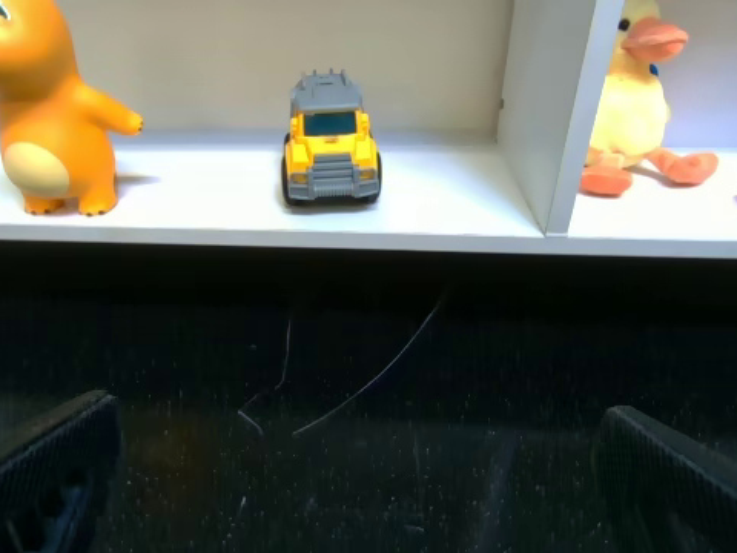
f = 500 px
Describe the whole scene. A white shelf runs across the top, with an orange figure on the left, a yellow and grey toy truck near the middle, and a plush duck on the right beyond an upright panel. Below the shelf is a dark surface with pale scratches and specks. Two black gripper fingers reach in from the lower left and lower right corners.
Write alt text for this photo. Three toys sit on a white shelf above a dark, scratched surface.
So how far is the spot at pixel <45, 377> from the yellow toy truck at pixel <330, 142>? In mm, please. 244
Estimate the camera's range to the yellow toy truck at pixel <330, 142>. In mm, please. 301
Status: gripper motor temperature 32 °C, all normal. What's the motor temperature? The gripper motor temperature is 32 °C.
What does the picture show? It shows a white shelf holding an orange figure, a yellow and grey toy truck and a yellow plush duck, with dark gripper fingers in the lower corners.
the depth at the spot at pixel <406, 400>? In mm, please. 307
